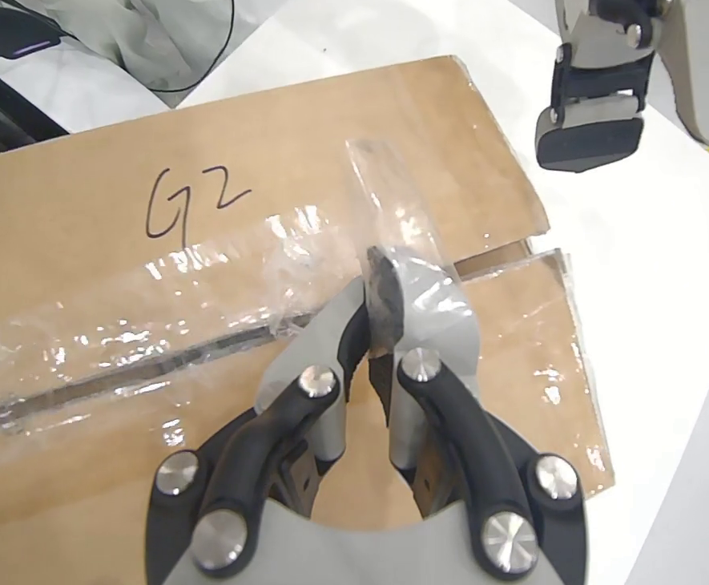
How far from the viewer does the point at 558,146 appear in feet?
0.683

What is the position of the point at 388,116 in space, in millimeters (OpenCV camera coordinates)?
(15, -90, 191)

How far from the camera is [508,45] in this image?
0.393 meters

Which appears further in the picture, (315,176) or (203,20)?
(203,20)

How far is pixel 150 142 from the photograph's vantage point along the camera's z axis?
17.8 centimetres

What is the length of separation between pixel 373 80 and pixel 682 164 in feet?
1.361

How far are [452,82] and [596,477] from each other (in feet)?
0.701

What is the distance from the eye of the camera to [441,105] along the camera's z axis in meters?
0.195

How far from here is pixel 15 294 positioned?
0.158 m

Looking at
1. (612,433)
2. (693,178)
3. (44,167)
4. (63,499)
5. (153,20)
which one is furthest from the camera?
(153,20)

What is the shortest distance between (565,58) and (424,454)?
0.658 ft

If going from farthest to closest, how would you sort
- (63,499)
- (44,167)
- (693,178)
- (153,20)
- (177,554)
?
1. (153,20)
2. (693,178)
3. (44,167)
4. (63,499)
5. (177,554)

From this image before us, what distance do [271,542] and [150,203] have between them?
0.523 ft

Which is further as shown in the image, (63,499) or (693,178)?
(693,178)

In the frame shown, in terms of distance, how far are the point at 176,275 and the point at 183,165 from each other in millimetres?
53

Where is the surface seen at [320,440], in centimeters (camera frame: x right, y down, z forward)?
(-0.8, 3.2, 8.3)

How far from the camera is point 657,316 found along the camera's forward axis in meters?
0.361

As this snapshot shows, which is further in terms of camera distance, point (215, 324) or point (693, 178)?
point (693, 178)

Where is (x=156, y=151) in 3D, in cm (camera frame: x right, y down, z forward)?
(-9.4, -6.6, 17.7)

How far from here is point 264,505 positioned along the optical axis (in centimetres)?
6.2

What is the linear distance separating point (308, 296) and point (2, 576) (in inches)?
6.19

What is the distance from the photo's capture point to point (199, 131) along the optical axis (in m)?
0.181

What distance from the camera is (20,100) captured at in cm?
55.9
